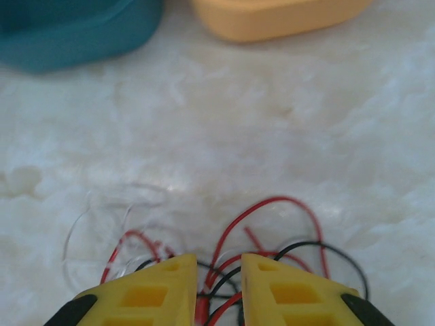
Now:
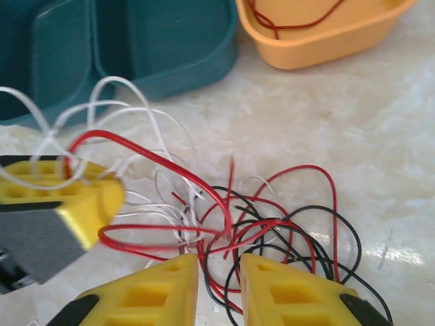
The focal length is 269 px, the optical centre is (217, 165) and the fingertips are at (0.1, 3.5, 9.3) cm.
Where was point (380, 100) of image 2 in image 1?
[351, 97]
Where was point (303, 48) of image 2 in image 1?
[259, 14]
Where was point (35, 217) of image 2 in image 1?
out of view
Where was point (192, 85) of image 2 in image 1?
[93, 54]
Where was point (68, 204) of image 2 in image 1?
out of view
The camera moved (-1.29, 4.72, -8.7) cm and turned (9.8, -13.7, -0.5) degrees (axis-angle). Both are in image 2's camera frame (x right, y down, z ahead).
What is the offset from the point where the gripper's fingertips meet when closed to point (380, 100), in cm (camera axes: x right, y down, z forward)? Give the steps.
Match in image 1: (351, 97)
Lens distortion: small
With the camera's turn undone = (351, 97) rotated by (-9.8, 13.7, 0.5) degrees = (439, 139)
Parallax in x = 439 - 380 = 59 px
Pixels from centre = 439 - 217 = 222 px
Depth = (focal length · move right - pixels from centre · move ahead) / parallax = (269 · (-1.29) - 222 · (-8.7)) / 59 = (-347.01 - (-1931.4)) / 59 = 1584.39 / 59 = 26.9 cm
Right of the camera ≈ 16.6 cm
Down from the camera ≈ -6.6 cm
Offset = (right, down, depth) - fingertips = (16.6, -6.6, 26.9) - (0.1, 3.5, 9.3) = (16.5, -10.1, 17.6) cm
If I closed now, would that point be between the fingertips? no
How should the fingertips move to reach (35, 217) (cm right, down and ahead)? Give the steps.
Match in image 1: out of view, so can't triangulate
Depth by eye ≈ 12.7 cm
Right of the camera ≈ -8.8 cm
Down from the camera ≈ 2.5 cm
Offset = (right, down, depth) - fingertips = (-8.8, 2.5, 12.7) - (0.1, 3.5, 9.3) = (-8.9, -1.0, 3.4) cm
If I closed now, would that point be between the fingertips? no
